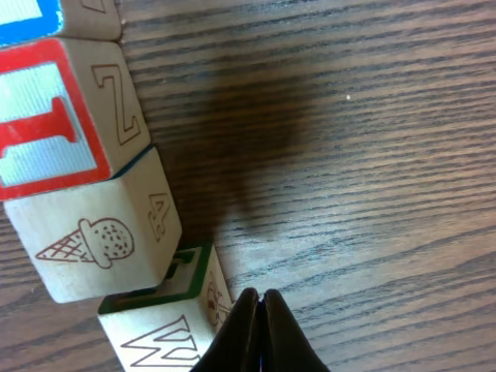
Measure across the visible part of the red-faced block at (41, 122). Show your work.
Physical size ≈ 3.0 cm
Opposite edges: (24, 45), (57, 189)
Apparent size = √((57 - 24)² + (189 - 45)²) = 148 px
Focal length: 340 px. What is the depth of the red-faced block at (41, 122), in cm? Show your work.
Depth = focal length · physical size / apparent size = 340 · 3.0 / 148 = 6.9 cm
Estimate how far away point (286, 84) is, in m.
0.097
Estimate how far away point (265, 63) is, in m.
0.095
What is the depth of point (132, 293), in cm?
9.4
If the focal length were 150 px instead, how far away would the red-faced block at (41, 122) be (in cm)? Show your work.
Depth = focal length · physical size / apparent size = 150 · 3.0 / 148 = 3.0 cm
